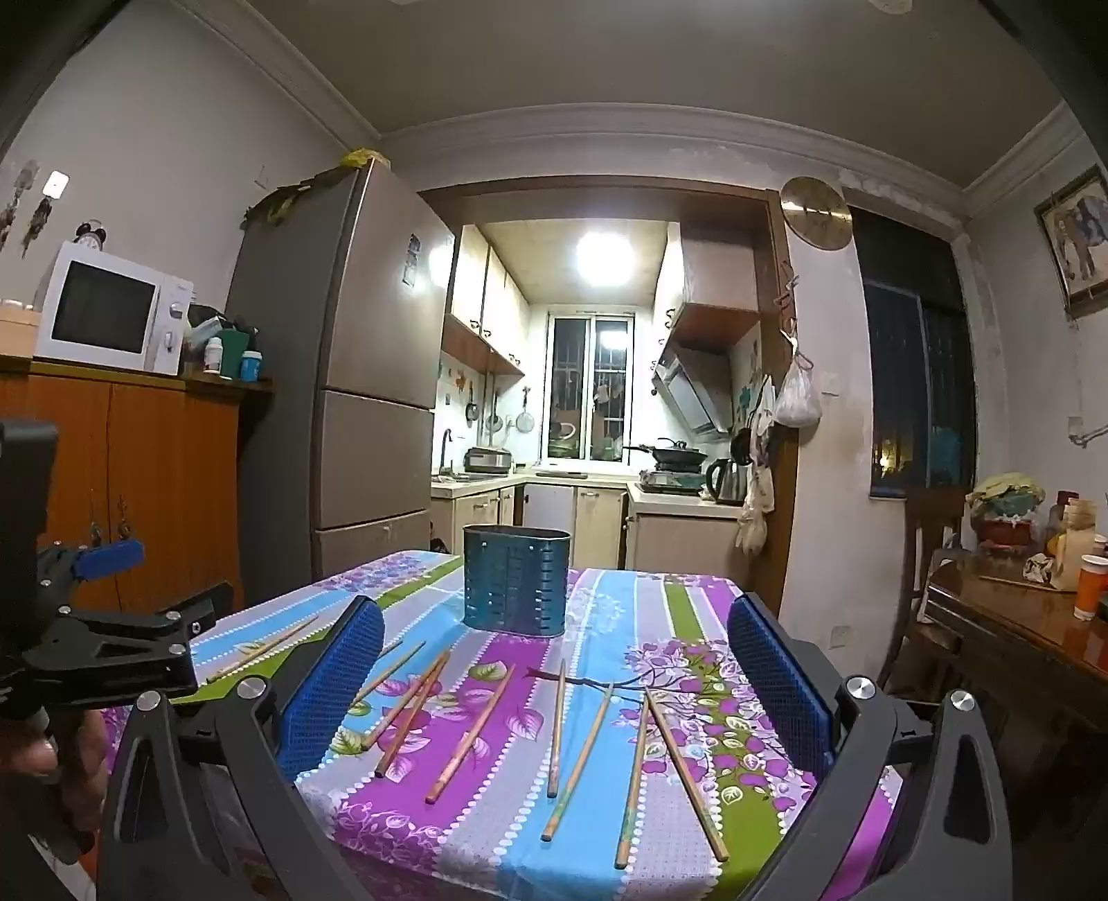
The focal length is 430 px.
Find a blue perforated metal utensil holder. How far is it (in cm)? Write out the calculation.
Position in the image: (517, 567)
Edge pixels: (465, 577), (566, 584)
Size in pixels = √((566 - 465)² + (584 - 577)²) = 101 px
Physical size ≈ 14.1 cm
Distance = focal length · physical size / size in pixels = 430 · 14.1 / 101 = 60.0 cm
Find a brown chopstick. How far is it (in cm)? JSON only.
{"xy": [471, 737], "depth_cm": 31.2}
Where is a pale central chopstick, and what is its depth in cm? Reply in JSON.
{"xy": [563, 802], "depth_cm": 23.6}
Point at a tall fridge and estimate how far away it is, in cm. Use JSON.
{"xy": [340, 292], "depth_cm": 91.8}
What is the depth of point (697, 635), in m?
0.556
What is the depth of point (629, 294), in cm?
331.1
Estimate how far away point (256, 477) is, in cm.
100.0
